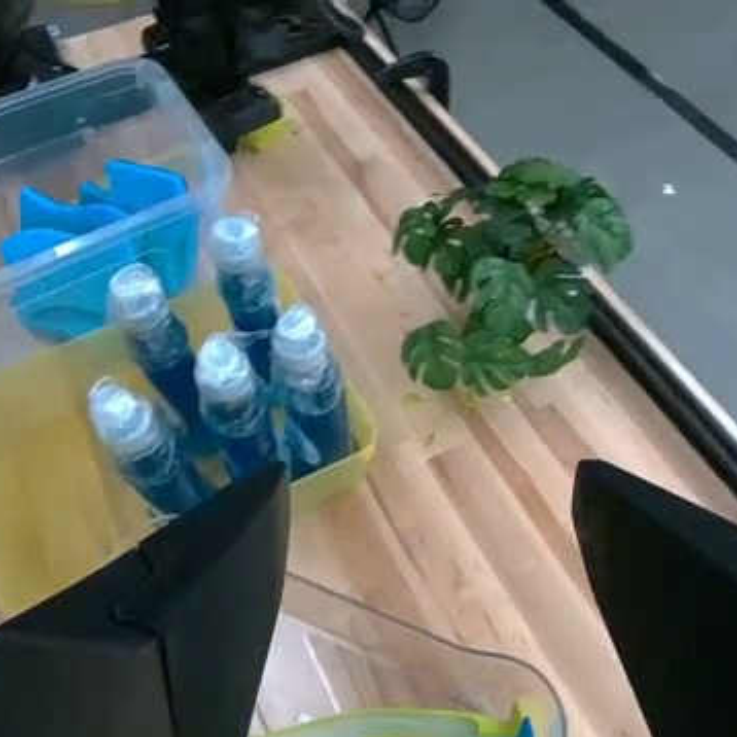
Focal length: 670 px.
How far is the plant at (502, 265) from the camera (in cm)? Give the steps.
Actual size ~ 15.3 cm
Endpoints: (469, 189), (550, 374)
Size in the image = sqrt((550 - 469)**2 + (374 - 189)**2) = 202 px
Distance from the camera = focal length * actual size / size in the image = 670 * 15.3 / 202 = 50.7 cm
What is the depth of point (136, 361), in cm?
42.0
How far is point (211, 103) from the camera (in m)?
0.622
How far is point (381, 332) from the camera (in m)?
0.568
